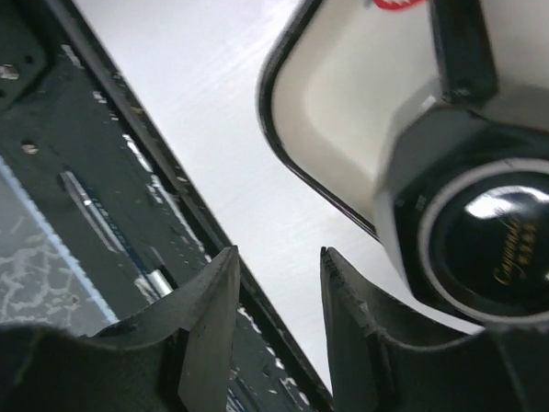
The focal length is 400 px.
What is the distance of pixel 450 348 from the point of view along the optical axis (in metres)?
0.040

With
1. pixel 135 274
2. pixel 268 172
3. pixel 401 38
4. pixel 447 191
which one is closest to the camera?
pixel 447 191

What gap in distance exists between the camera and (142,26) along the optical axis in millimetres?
241

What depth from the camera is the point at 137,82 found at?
0.256 metres

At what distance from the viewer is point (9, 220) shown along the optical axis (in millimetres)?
336

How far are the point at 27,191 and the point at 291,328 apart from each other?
23.2 centimetres

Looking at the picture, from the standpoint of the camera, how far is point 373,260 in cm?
23.9

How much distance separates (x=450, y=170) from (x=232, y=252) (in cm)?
7.2

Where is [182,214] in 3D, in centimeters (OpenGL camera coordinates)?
(-6.4, -0.6, -27.8)

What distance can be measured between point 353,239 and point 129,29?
18.8cm

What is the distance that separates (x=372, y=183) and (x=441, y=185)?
11.8 centimetres

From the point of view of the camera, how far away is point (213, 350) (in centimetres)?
9.0

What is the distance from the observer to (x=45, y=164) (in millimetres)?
300

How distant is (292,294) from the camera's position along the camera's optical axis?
270 millimetres

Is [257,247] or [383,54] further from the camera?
[257,247]

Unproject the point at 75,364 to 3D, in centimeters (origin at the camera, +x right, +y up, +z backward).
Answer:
(-1.9, -1.5, -3.8)

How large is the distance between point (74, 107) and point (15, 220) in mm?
126

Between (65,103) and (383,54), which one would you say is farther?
(65,103)

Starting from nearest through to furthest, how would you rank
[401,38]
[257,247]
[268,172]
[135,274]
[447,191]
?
[447,191] → [401,38] → [268,172] → [257,247] → [135,274]

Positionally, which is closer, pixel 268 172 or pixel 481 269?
pixel 481 269

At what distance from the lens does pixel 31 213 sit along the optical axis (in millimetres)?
325

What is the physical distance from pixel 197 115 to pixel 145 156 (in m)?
0.051

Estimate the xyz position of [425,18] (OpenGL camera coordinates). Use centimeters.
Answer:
(7.2, 8.9, -18.7)
